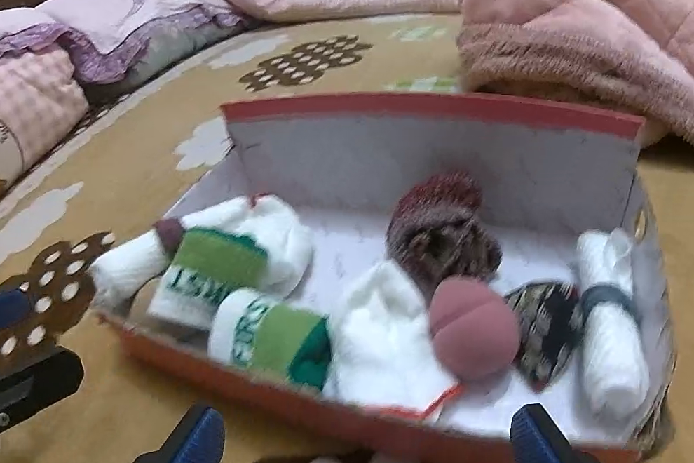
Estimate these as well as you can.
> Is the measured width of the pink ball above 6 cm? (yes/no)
No.
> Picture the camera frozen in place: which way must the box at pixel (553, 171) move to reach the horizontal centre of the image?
Left.
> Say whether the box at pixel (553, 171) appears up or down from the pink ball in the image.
Up.
